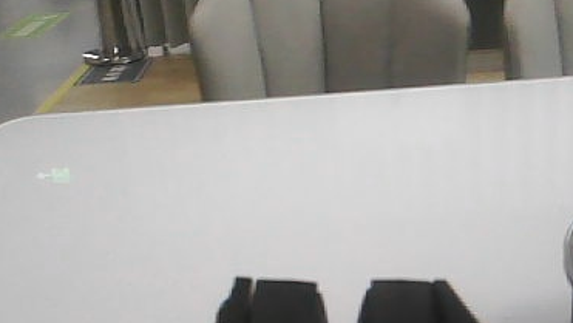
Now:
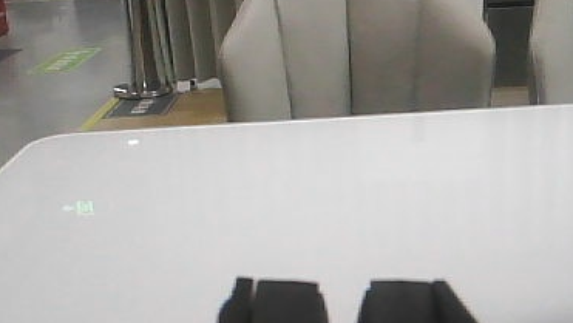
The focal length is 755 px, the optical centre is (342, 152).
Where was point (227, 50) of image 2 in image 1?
[198, 21]
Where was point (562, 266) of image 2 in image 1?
[540, 252]
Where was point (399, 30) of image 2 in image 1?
[373, 0]
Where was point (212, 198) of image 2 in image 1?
[188, 184]
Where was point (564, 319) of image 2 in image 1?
[542, 307]
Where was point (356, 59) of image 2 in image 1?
[330, 30]
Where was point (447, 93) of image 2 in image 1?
[422, 64]
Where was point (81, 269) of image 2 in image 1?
[56, 263]
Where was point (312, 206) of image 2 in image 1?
[290, 191]
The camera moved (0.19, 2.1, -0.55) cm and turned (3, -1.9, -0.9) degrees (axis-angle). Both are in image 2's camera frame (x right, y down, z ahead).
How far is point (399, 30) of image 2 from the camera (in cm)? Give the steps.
Same point in image 1: (373, 0)
Lens distortion: small
With the camera's turn undone = (373, 0) rotated by (-3, 1.9, 0.9) degrees = (400, 41)
Disparity in y = 41 - 30 = 11 px
Pixels from centre = 41 - 152 = -111 px
Depth = (focal length * move down - pixels from centre * move ahead) / disparity = (755 * 2.1 - (-111) * (-0.55)) / 11 = (1585.5 - 61.05) / 11 = 1524.45 / 11 = 138.6 cm
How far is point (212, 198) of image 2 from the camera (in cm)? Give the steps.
Same point in image 1: (188, 184)
Lens distortion: small
With the camera's turn undone = (188, 184) rotated by (-3, 1.9, 0.9) degrees = (213, 221)
Disparity in y = 221 - 198 = 23 px
Pixels from centre = 221 - 152 = 69 px
Depth = (focal length * move down - pixels from centre * move ahead) / disparity = (755 * 2.1 - 69 * (-0.55)) / 23 = (1585.5 - (-37.95)) / 23 = 1623.45 / 23 = 70.6 cm
